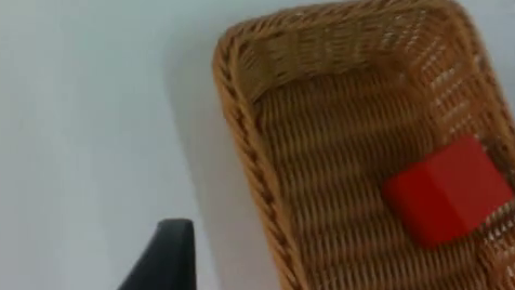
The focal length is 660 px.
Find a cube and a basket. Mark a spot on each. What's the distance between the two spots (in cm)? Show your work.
Cube: pixel (447, 188), depth ~ 42.3 cm
Basket: pixel (241, 89), depth ~ 45.4 cm
Gap in the image plane ~ 14.3 cm
Depth gap = 45.4 - 42.3 = 3.1 cm
Total distance = sqrt(gap in the image plane**2 + depth gap**2) = sqrt(14.3**2 + 3.1**2) = 14.6 cm
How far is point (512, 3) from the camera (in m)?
0.609
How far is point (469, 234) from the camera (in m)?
0.472
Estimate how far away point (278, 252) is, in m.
0.384
